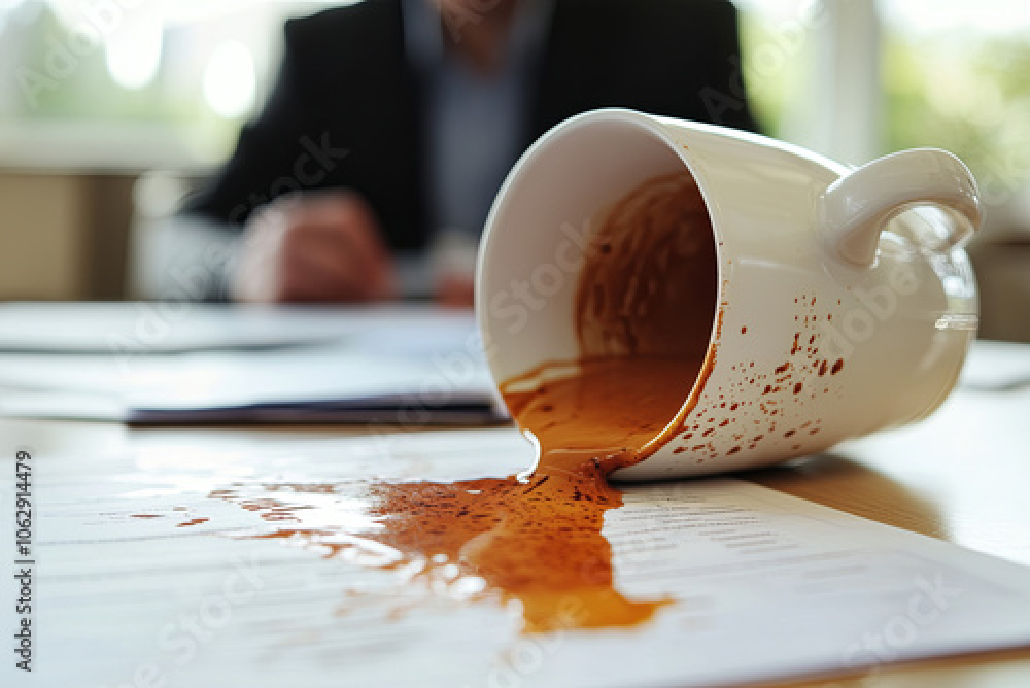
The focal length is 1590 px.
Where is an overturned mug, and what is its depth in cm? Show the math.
Pixel: (736, 283)
Opposite edges: (481, 246), (975, 320)
Span in pixels = √((975 − 481)² + (320 − 246)²) = 500 px
Physical span ≈ 10.8 cm
Depth = focal length × physical span / span in pixels = 1590 × 10.8 / 500 = 34.3 cm
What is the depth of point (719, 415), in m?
0.324
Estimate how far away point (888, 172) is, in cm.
32.3
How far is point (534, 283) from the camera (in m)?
0.391
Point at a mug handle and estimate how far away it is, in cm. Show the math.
Pixel: (895, 196)
Opposite edges: (822, 221), (975, 182)
Span in pixels = √((975 − 822)² + (221 − 182)²) = 158 px
Physical span ≈ 3.2 cm
Depth = focal length × physical span / span in pixels = 1590 × 3.2 / 158 = 32.2 cm
